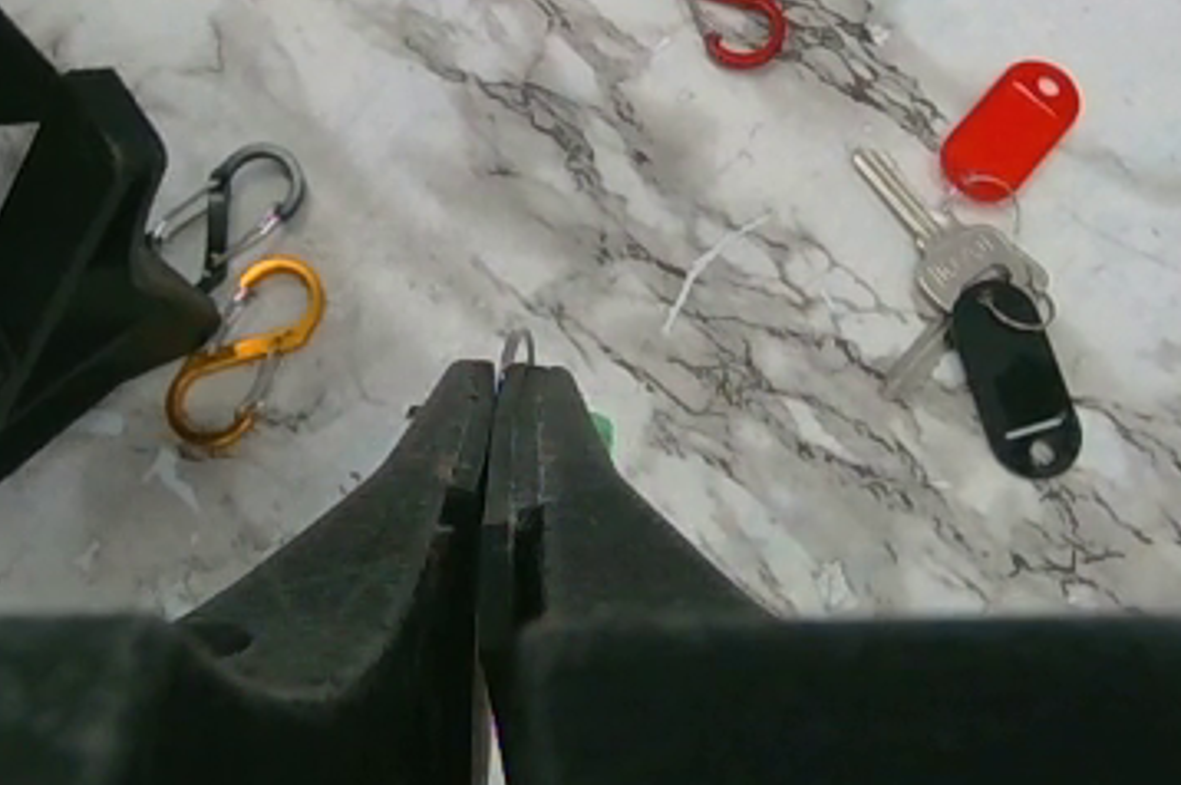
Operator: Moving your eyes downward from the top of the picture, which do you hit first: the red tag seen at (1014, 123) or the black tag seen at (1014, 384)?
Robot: the red tag
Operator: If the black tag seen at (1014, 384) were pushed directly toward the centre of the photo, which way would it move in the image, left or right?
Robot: left
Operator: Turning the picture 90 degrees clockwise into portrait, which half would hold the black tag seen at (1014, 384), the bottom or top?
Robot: bottom
